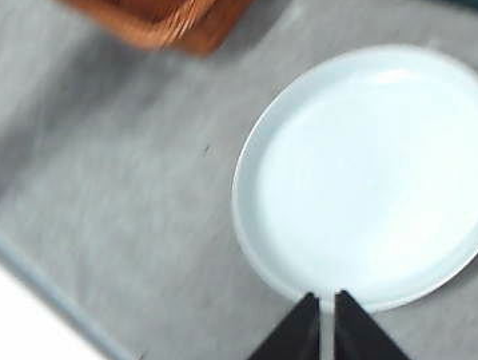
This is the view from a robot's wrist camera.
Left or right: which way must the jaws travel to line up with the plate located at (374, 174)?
Easy: right.
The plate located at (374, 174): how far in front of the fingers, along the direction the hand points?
263 millimeters.
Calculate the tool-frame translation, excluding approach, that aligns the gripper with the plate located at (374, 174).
The gripper should go 33 millimeters to the right and 76 millimeters down.
